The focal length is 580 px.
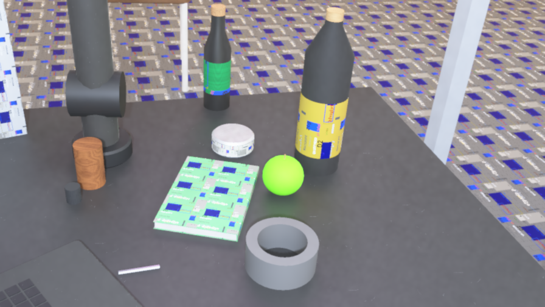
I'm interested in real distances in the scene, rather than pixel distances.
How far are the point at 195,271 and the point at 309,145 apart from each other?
0.339 metres

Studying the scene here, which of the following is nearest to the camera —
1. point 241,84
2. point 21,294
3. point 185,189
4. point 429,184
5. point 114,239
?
point 21,294

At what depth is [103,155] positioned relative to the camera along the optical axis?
1.018 metres

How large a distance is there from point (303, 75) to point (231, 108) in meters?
0.325

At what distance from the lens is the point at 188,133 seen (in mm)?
1212

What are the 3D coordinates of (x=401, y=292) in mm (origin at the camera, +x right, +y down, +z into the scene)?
(193, 206, 861)

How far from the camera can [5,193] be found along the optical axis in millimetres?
997

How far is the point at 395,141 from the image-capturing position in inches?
48.86

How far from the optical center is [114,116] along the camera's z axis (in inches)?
41.20

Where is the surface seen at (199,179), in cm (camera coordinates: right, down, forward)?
(-13.1, 4.8, 104.5)

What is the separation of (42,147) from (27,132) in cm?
6.6

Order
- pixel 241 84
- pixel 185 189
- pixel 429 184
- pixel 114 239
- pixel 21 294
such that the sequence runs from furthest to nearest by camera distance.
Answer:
pixel 241 84 → pixel 429 184 → pixel 185 189 → pixel 114 239 → pixel 21 294

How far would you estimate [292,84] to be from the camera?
2942 millimetres

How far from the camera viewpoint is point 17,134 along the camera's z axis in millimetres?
1156

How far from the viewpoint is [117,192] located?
40.16 inches

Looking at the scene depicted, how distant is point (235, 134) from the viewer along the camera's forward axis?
45.25 inches

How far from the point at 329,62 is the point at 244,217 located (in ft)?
0.983

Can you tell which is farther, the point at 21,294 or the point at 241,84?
the point at 241,84

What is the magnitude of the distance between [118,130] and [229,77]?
0.279m

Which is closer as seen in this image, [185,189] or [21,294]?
[21,294]

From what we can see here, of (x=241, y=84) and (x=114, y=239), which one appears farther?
(x=241, y=84)

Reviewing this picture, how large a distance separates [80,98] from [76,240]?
26.3 centimetres

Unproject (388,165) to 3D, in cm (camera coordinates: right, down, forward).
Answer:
(23.2, 2.5, 115.6)
